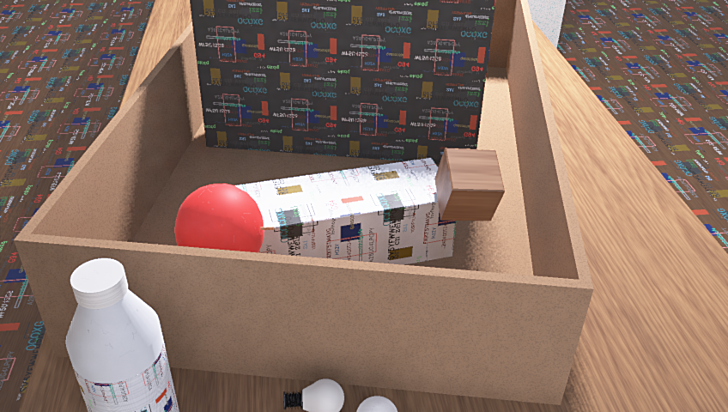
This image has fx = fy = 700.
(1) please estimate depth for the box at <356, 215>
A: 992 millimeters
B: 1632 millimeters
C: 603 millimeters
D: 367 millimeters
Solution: C
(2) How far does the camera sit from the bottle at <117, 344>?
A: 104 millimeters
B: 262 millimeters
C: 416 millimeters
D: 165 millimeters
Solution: C
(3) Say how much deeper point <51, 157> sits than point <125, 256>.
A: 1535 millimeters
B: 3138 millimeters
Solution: A
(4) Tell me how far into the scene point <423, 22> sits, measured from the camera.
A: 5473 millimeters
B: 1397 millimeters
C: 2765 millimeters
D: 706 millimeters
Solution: D
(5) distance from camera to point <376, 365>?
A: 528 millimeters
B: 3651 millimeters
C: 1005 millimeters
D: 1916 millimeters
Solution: A
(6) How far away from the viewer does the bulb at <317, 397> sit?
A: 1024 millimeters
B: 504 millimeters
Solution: B
